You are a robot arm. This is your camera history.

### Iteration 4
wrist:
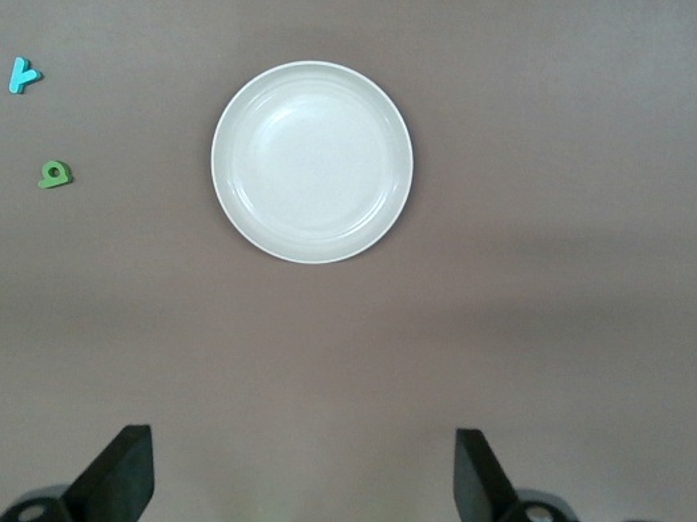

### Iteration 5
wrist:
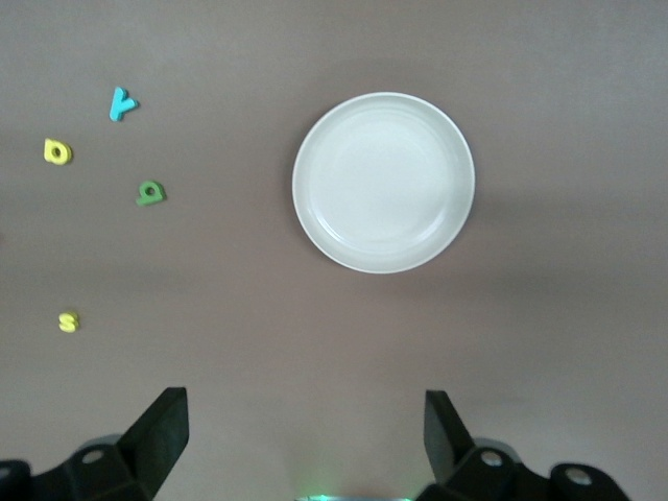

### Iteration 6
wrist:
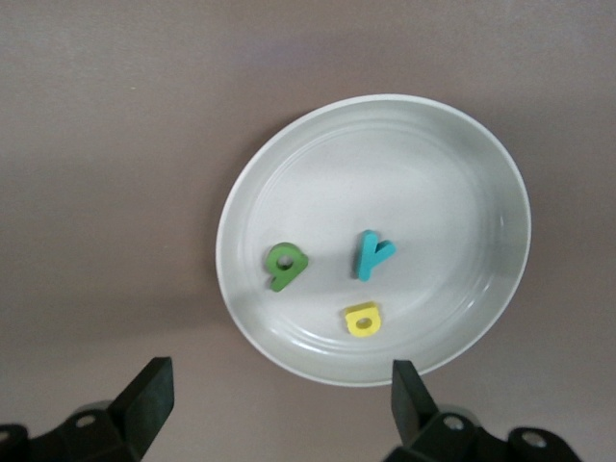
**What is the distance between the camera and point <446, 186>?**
Depth: 23.9 centimeters.

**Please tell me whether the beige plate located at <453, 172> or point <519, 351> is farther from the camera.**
Point <519, 351> is further.

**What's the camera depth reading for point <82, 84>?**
Around 20.8 centimeters.

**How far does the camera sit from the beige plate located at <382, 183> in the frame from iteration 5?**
Somewhere near 45.9 centimeters.

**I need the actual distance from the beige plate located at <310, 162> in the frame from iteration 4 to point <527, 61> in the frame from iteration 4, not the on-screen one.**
About 23.6 centimeters.

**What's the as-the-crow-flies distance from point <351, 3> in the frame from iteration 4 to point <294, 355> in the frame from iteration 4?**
~37.3 centimeters

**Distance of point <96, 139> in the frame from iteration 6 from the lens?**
The camera is 21.8 centimeters from point <96, 139> in the frame from iteration 6.

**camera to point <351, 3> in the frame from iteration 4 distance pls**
Estimated at 48.7 centimeters.

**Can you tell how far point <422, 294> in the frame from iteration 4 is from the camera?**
Maybe 56.7 centimeters.

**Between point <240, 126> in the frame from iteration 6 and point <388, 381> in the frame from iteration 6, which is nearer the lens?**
Point <240, 126> in the frame from iteration 6, it seems.

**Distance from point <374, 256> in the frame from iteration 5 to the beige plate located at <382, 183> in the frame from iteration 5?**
Looks like 8.6 centimeters.

